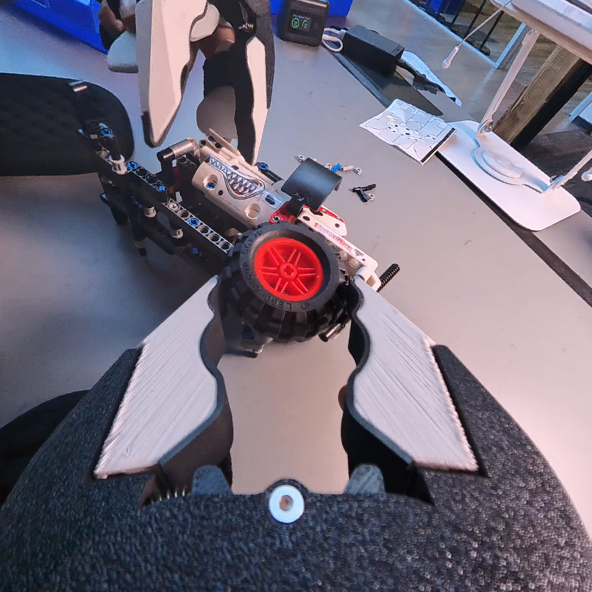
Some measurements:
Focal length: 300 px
Find the depth of the black adapter @ x=371, y=47. (in m)
Answer: 0.559m.
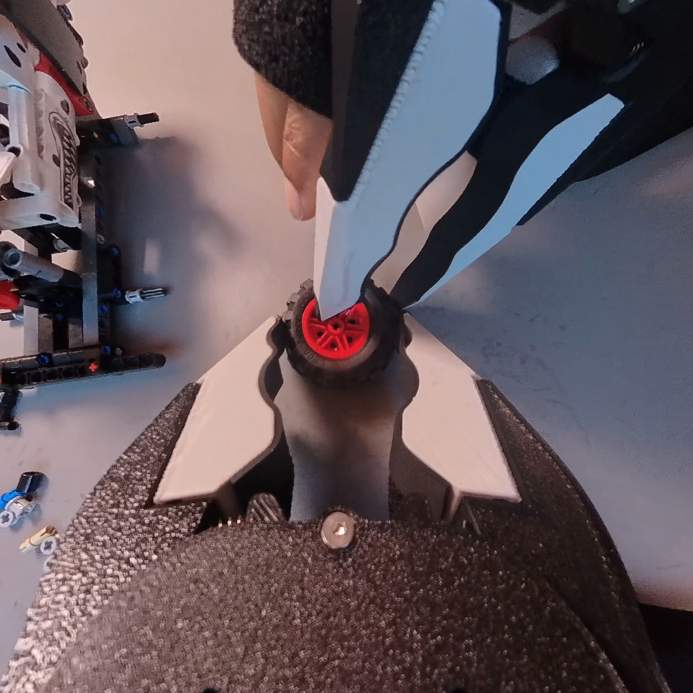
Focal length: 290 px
Find the depth of the white table @ x=562, y=375. (in m)
Answer: 0.142m.
